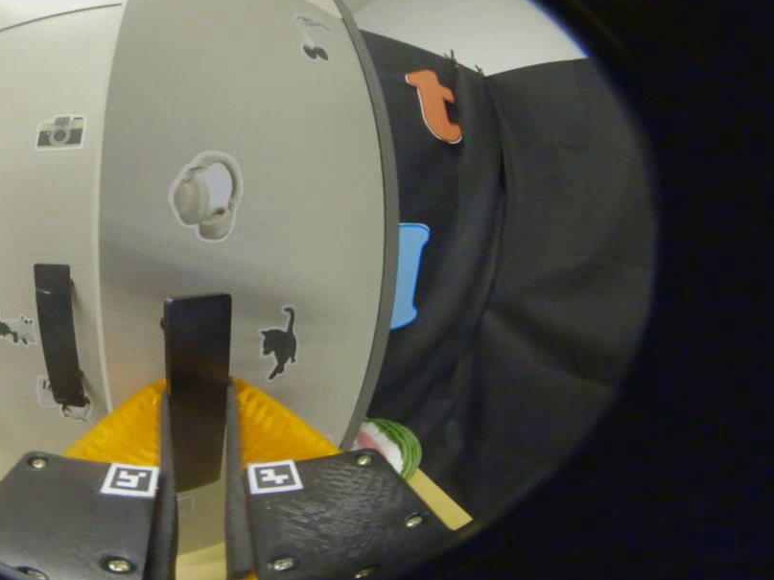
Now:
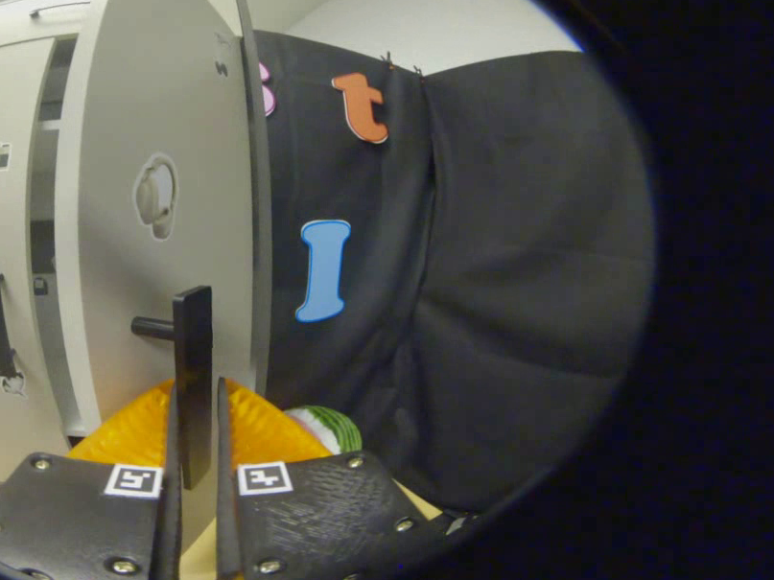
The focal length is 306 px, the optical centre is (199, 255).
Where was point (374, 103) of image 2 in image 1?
[447, 101]
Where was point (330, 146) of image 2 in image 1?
[409, 145]
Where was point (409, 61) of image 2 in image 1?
[471, 60]
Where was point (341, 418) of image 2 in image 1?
[406, 431]
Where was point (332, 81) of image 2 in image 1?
[405, 76]
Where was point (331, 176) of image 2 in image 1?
[412, 176]
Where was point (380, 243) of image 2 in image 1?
[455, 249]
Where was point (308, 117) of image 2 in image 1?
[388, 112]
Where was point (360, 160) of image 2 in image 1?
[437, 161]
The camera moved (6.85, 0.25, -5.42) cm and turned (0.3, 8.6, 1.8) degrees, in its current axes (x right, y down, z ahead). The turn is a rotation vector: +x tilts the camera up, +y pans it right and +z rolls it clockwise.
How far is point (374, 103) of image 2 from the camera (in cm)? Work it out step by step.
Same point in image 1: (447, 101)
Lens distortion: too large to triangulate
Depth: about 65.7 cm
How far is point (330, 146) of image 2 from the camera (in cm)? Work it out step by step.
Same point in image 1: (409, 145)
Lens distortion: too large to triangulate
Depth: about 66.2 cm
